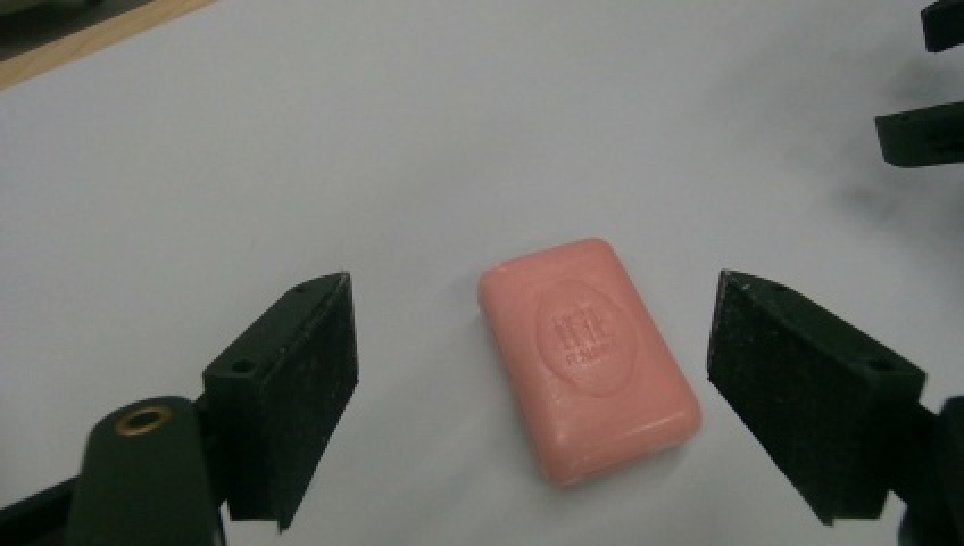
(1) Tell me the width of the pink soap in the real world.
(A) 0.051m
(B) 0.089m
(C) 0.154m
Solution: (A) 0.051m
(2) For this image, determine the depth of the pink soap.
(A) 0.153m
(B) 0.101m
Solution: (A) 0.153m
